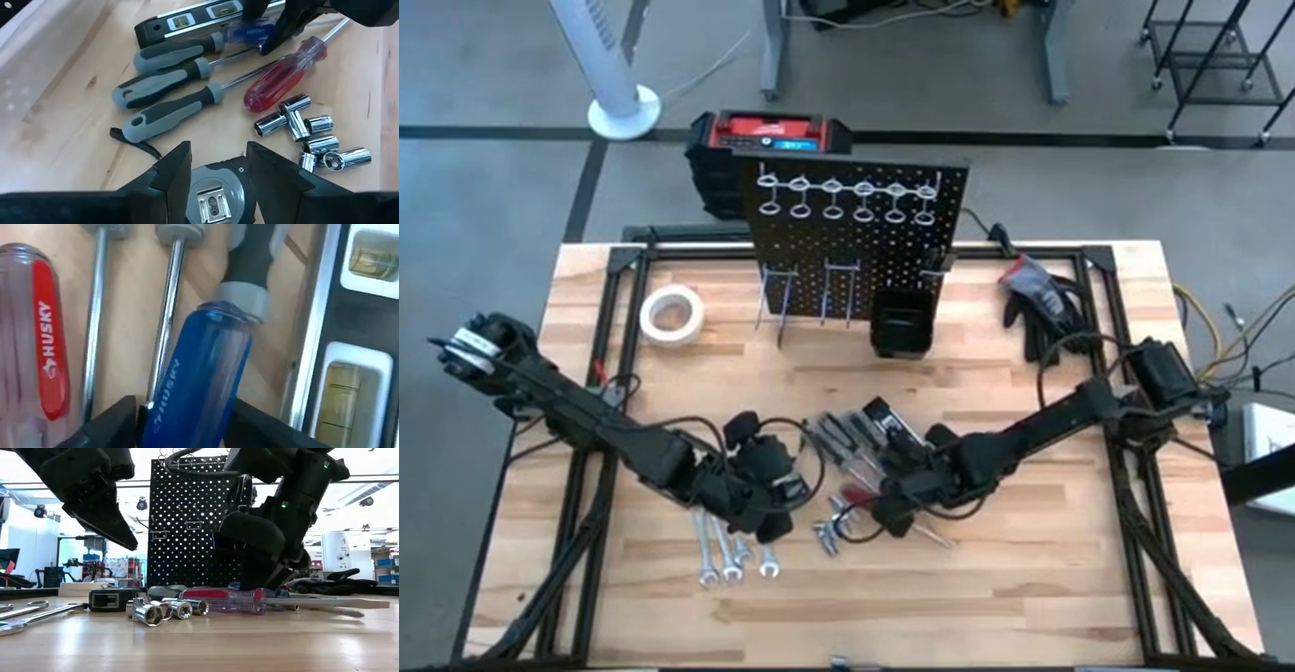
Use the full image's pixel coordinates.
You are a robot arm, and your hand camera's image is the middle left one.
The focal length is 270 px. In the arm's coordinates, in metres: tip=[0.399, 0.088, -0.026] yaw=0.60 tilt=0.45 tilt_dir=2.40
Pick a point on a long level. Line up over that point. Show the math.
Long level: at (358, 338)
Where the gripper would land: (188, 406)
Error right in the image ≈ 0.052 m
Error up in the image ≈ 0.024 m
Image right, in the arm's axes = (cos(yaw), sin(yaw)) = (cos(0.60), sin(0.60)) = (0.825, 0.565)
Image up, in the arm's axes = (-sin(yaw), cos(yaw)) = (-0.565, 0.825)
Move = error right × image right + error up × image up = 0.052 × (0.825, 0.565) + 0.024 × (-0.565, 0.825) = (0.029, 0.049) m
Goal = tip + move = (0.399, 0.088) + (0.029, 0.049) = (0.428, 0.137) m
Length of the move = √(0.029² + 0.049²) = 0.057 m
Lined up before moving (within 0.02 m)? 0.057 ≥ 0.02, so no
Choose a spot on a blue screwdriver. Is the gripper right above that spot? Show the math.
Blue screwdriver: at (184, 391)
Where the gripper would land: (188, 406)
Error right in the image ≈ -0.001 m
Error up in the image ≈ 0.008 m
Image right, in the arm's axes = (cos(yaw), sin(yaw)) = (cos(0.60), sin(0.60)) = (0.825, 0.565)
Image up, in the arm's axes = (-sin(yaw), cos(yaw)) = (-0.565, 0.825)
Move = error right × image right + error up × image up = -0.001 × (0.825, 0.565) + 0.008 × (-0.565, 0.825) = (-0.005, 0.006) m
Goal = tip + move = (0.399, 0.088) + (-0.005, 0.006) = (0.394, 0.094) m
Length of the move = √((-0.005)² + 0.006²) = 0.008 m
Lined up (within 0.02 m)? 0.008 < 0.02, so yes
